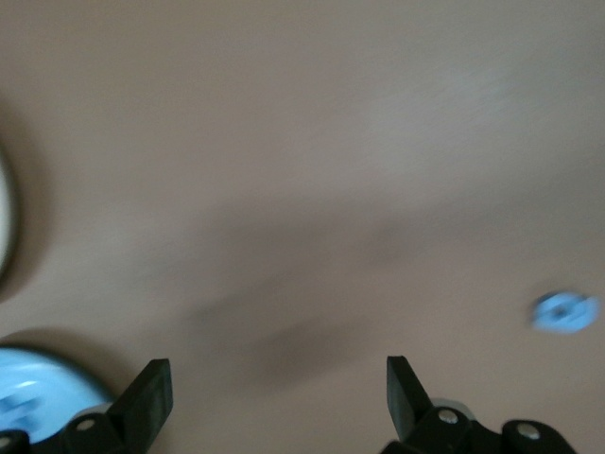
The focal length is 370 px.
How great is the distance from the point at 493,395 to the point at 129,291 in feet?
0.949

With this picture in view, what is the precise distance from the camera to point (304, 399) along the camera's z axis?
284 mm

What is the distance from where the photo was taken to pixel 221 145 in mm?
268

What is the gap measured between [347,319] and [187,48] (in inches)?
9.03

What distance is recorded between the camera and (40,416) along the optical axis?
0.286m

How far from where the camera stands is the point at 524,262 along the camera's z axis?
0.835 feet

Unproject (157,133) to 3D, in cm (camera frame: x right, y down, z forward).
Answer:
(-11.0, -7.1, 27.2)

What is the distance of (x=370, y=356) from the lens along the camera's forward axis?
0.274 metres

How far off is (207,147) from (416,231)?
0.163 meters

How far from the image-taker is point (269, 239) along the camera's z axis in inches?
10.71

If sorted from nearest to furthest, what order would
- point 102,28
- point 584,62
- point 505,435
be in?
point 505,435, point 584,62, point 102,28

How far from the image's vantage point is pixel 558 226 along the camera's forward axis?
0.249 metres

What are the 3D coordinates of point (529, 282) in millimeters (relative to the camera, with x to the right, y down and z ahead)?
(158, 38, 256)

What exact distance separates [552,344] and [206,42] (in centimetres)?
32.9

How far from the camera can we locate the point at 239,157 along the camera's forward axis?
267 mm

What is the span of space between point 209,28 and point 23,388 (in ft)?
1.016

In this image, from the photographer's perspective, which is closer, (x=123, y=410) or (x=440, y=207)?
(x=123, y=410)

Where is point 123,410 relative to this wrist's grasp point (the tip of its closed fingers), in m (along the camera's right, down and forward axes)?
(-0.046, -0.003, -0.051)

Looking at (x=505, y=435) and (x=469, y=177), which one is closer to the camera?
(x=505, y=435)

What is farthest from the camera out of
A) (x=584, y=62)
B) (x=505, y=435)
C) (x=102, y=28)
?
(x=102, y=28)

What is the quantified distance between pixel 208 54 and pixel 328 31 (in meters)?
0.087

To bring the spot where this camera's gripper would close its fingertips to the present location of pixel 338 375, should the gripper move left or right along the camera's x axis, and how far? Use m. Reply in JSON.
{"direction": "right", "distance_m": 0.037}

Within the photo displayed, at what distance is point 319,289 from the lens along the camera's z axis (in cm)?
27.2

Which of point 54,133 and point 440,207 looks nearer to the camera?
point 440,207

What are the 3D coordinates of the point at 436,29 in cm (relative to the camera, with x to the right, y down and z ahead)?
(8.8, -13.3, 24.3)

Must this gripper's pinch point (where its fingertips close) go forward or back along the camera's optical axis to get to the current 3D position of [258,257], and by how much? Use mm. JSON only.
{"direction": "forward", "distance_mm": 111}

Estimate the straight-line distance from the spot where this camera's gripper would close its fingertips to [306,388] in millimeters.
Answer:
136
